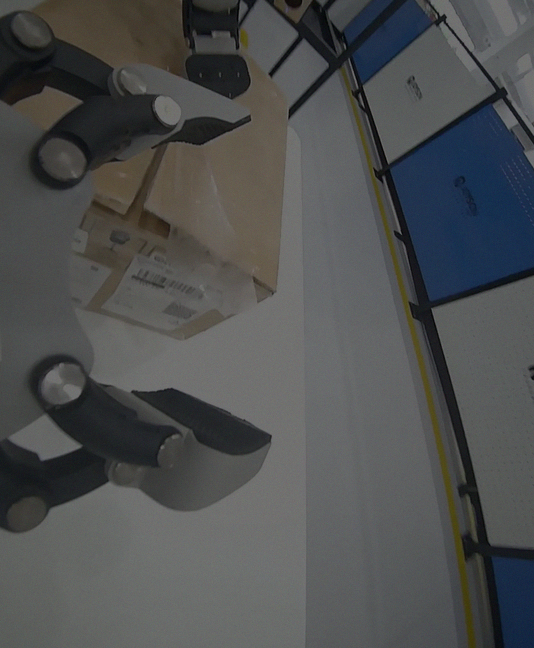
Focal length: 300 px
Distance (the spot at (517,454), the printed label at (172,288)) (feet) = 7.4
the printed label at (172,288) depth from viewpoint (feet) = 0.8
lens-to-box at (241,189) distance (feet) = 0.8
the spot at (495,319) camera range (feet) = 6.2
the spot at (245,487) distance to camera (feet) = 1.1
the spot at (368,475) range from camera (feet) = 4.7
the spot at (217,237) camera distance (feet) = 0.7
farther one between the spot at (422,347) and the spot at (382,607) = spot at (422,347)
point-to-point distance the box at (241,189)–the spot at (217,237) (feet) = 0.2
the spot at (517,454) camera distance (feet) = 5.5
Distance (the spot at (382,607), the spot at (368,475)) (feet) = 1.6
